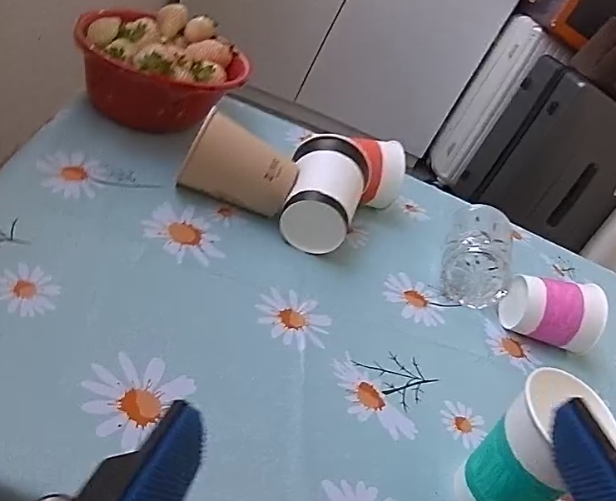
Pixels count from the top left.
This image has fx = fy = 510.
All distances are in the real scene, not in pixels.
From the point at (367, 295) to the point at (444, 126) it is 1.5 metres.
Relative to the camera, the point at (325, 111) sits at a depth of 1.8 metres.
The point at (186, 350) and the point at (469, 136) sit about 1.5 metres from each other.
